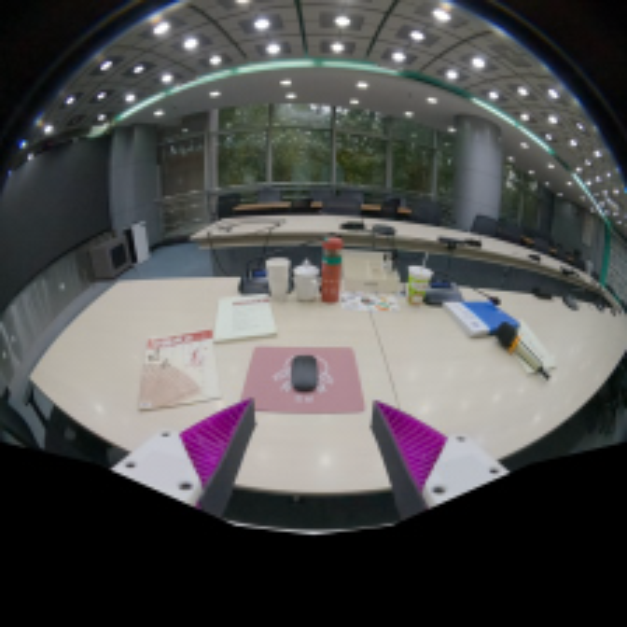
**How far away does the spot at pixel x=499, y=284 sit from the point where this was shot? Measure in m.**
It's about 2.503 meters away.

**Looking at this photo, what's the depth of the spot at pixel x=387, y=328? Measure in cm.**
I'd say 72.8 centimeters.

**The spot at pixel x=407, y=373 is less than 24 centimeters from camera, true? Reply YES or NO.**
NO

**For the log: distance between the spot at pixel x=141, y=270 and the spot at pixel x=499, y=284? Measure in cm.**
Approximately 532.5 centimeters.

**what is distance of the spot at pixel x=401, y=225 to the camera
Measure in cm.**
Roughly 229.2 centimeters.

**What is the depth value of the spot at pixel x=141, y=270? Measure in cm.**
About 323.6 centimeters from the camera.

